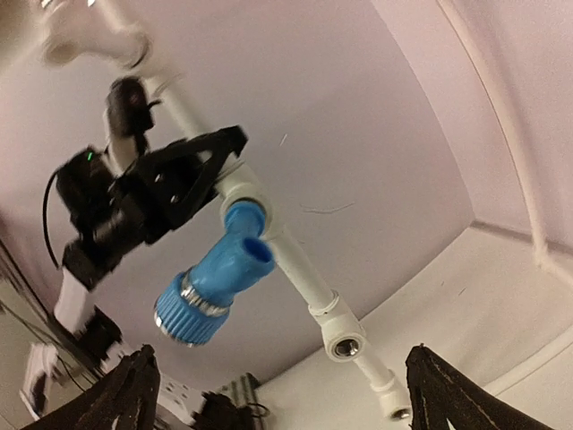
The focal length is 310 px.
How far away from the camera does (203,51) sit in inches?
21.67

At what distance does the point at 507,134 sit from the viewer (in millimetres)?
387

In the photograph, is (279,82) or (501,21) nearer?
(501,21)

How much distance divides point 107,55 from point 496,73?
0.609 meters

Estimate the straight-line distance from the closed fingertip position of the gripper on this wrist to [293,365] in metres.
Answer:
0.709

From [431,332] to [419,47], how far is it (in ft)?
2.018

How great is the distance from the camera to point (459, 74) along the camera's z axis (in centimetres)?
52.8

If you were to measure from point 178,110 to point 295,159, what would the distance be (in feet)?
1.397

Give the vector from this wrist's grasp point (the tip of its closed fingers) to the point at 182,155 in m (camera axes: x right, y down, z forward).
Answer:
(-0.076, -0.097, 0.129)

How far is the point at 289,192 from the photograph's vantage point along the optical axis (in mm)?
640

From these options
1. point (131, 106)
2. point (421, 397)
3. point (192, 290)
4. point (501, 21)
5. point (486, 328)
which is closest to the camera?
point (421, 397)

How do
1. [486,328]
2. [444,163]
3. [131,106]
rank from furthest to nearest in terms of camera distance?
1. [444,163]
2. [486,328]
3. [131,106]

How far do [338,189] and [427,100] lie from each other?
1.078ft

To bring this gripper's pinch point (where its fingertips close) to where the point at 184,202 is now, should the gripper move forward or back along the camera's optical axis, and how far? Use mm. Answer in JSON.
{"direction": "forward", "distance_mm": 140}

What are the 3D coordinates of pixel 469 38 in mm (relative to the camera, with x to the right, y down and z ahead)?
(276, -257, 341)

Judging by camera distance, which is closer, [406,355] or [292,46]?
[406,355]

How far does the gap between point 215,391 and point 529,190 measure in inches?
32.36

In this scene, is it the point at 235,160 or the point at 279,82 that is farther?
the point at 279,82

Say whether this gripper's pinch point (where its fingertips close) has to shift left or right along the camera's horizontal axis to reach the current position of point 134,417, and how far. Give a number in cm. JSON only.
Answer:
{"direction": "left", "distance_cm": 4.8}

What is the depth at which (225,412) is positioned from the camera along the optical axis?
478 mm

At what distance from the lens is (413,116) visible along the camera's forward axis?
2.194ft

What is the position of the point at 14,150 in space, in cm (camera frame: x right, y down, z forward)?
(-57.0, -13.8, 48.3)

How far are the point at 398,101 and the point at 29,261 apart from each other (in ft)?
3.028

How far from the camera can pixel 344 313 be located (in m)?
0.274

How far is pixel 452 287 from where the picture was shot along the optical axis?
0.606m

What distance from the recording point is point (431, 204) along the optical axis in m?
0.721

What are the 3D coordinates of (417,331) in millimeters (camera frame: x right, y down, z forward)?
(284, 239, 566)
